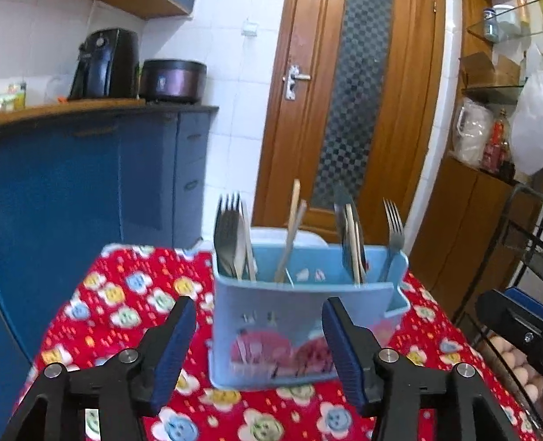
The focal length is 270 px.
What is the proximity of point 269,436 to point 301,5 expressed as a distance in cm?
155.3

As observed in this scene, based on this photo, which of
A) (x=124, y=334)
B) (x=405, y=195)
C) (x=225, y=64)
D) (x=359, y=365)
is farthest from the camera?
(x=405, y=195)

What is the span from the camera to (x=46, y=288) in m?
0.445

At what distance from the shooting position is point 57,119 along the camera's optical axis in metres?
0.397

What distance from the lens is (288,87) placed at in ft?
4.054

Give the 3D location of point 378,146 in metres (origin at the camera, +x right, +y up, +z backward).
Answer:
(0.554, 0.386, -1.309)

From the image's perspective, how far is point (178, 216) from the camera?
120.6 cm

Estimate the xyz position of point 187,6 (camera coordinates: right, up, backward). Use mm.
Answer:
(-424, 1125, -1058)

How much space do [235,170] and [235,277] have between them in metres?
1.281

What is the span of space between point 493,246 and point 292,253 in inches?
17.87

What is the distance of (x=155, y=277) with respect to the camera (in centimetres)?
37.3

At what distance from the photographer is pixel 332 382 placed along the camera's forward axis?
0.801 ft

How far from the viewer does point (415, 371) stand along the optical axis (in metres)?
0.067

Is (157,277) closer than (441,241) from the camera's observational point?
Yes

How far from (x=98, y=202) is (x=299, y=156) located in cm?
99.5

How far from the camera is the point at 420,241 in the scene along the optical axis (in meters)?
1.256

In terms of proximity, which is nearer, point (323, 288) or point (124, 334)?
point (323, 288)

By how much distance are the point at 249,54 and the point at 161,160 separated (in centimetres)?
74.7

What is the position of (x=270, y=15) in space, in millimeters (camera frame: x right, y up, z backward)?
(5, 1052, -1114)

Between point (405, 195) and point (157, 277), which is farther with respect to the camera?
point (405, 195)

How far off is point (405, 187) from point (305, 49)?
888mm

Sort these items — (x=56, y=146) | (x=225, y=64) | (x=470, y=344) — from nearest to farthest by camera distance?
(x=470, y=344) → (x=56, y=146) → (x=225, y=64)

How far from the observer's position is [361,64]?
3.812 ft
